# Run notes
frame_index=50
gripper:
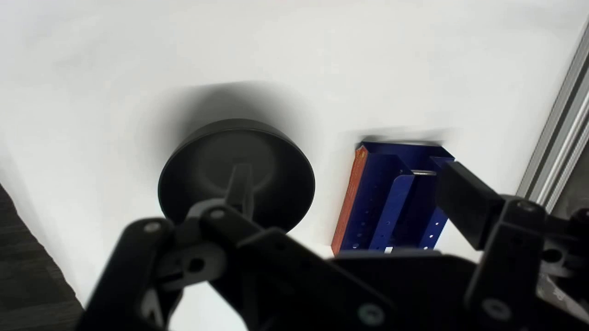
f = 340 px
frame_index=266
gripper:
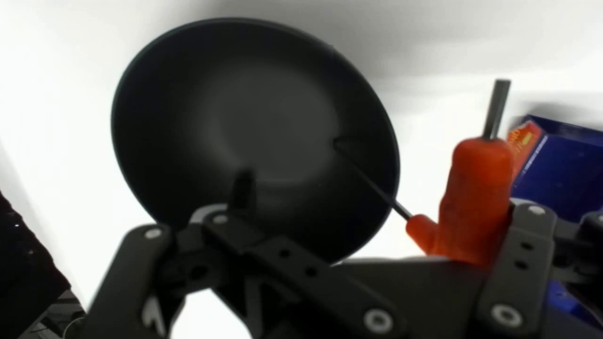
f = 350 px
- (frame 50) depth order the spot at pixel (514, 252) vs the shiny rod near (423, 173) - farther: The shiny rod near (423, 173).
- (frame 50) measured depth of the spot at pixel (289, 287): 7.9 centimeters.
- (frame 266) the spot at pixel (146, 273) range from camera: 8.8 centimeters.
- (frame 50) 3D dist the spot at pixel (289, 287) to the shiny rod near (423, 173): 34.6 centimeters.
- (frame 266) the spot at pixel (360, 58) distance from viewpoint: 22.1 centimeters.
